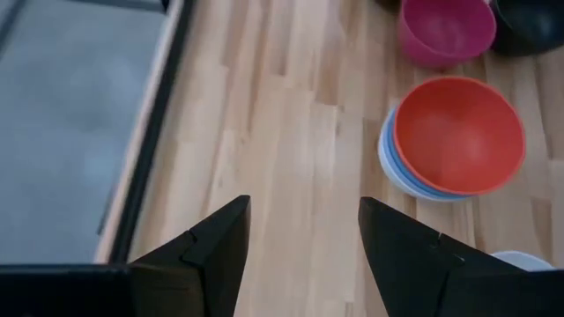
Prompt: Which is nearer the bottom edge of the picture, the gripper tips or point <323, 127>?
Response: the gripper tips

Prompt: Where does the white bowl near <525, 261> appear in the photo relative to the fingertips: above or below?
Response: below

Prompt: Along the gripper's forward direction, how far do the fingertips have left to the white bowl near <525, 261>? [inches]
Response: 7.4

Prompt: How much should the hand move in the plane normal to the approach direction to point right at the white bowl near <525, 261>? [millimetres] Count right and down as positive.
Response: 286, 179

